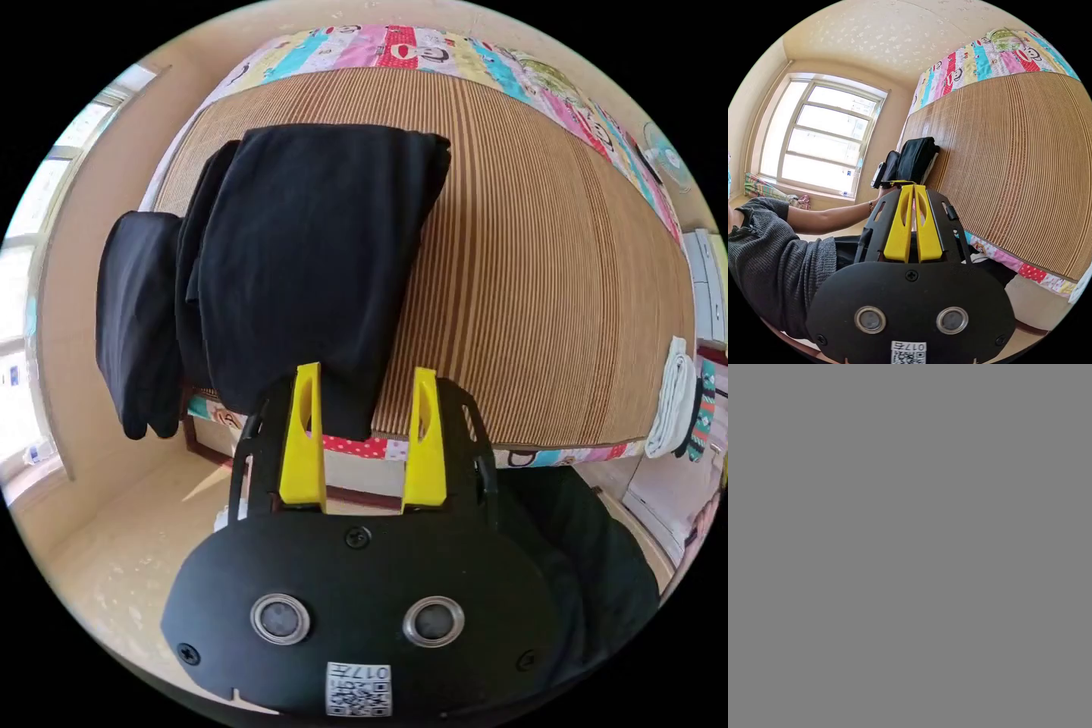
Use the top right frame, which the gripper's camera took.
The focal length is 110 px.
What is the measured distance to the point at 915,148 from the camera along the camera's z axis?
0.61 m

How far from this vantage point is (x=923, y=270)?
0.04 meters

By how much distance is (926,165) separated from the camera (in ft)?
1.96

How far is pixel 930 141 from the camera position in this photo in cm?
56.3
